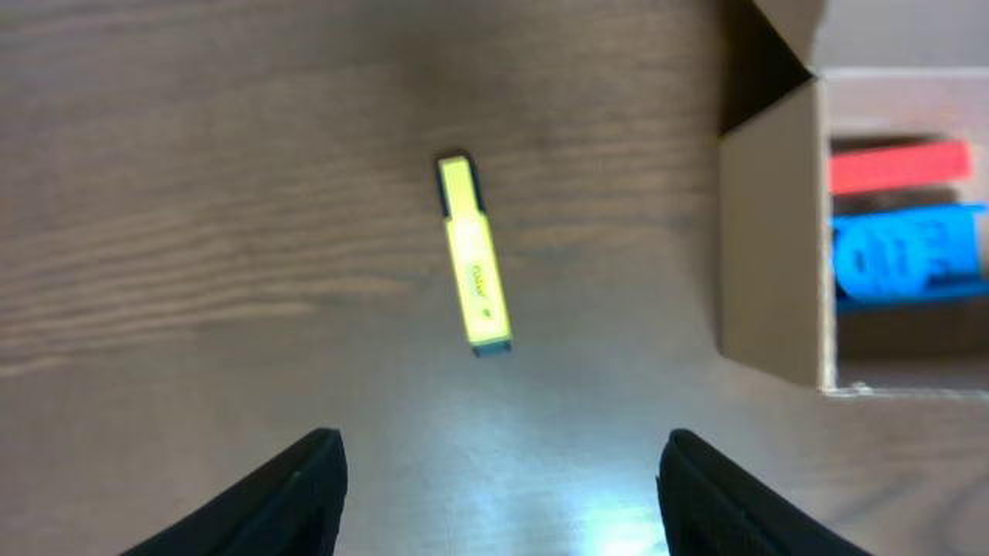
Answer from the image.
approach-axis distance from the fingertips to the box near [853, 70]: 157mm
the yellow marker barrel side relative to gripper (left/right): left
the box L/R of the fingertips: right
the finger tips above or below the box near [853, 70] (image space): below
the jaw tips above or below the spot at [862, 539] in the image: above
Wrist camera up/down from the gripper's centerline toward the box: up
